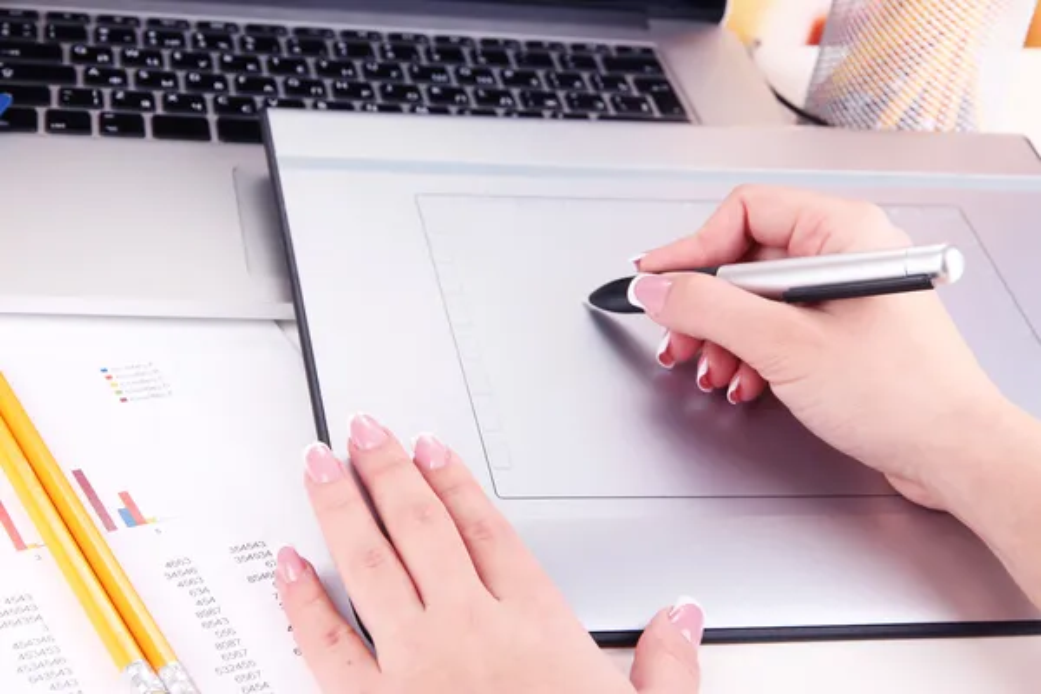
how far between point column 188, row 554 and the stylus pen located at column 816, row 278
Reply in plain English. 247 millimeters or so.
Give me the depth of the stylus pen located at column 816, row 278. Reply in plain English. Somewhere near 699 millimeters.
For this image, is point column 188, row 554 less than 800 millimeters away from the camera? Yes
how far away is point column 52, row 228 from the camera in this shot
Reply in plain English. It's 757 millimeters away.
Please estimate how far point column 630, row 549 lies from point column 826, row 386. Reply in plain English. I get 102 millimeters.
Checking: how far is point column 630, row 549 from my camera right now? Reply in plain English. That's 668 millimeters.
